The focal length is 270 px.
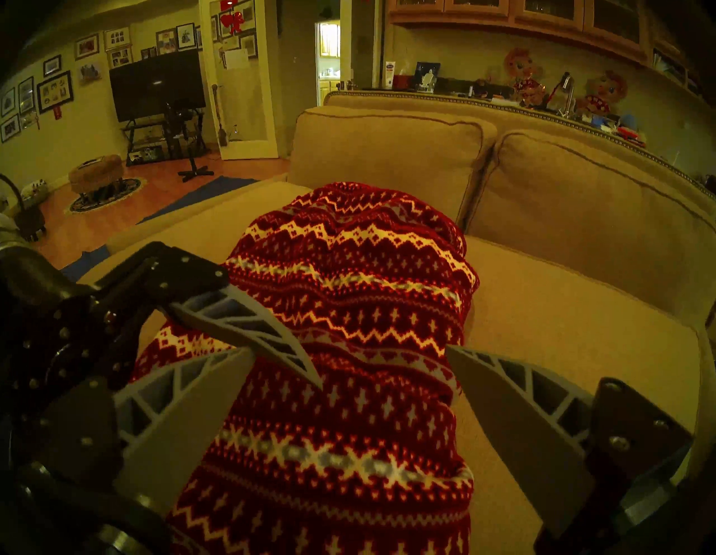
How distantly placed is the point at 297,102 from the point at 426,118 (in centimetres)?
346.3

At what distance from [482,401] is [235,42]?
4.116 metres

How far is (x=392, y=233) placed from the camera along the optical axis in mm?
319

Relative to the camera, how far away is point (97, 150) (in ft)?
10.889

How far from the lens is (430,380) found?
20.0 cm

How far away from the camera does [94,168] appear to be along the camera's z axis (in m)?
2.361

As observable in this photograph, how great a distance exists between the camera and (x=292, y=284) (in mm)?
304

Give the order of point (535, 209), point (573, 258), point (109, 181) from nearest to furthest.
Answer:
point (573, 258) < point (535, 209) < point (109, 181)

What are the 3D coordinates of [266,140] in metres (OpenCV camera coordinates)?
(-1.121, -1.756, 3.402)

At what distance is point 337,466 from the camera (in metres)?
0.142

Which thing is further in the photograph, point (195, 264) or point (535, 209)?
point (535, 209)

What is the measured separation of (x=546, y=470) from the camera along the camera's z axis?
0.183 ft

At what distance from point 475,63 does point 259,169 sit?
97.15 inches

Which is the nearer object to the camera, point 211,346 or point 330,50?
point 211,346

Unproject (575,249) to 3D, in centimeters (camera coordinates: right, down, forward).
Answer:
(44.6, -5.0, 49.1)

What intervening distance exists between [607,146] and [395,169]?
560 mm

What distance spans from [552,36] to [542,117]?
1.272 meters

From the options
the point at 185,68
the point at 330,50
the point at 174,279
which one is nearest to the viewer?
the point at 174,279

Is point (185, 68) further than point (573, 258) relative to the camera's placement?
Yes

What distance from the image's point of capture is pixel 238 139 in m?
3.498

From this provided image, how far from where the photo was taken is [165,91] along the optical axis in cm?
324.1

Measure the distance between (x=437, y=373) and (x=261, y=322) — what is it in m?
0.148

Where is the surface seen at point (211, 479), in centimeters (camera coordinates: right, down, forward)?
(-9.9, 14.4, 16.6)
